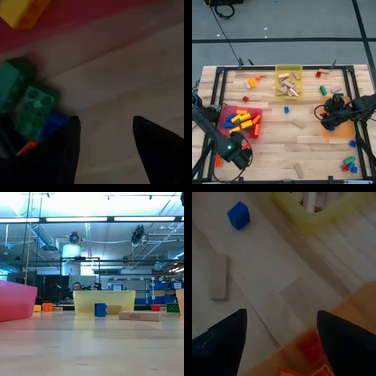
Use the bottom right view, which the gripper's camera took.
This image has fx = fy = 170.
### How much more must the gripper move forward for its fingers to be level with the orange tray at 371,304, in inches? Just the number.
5.4

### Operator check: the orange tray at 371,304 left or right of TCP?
right

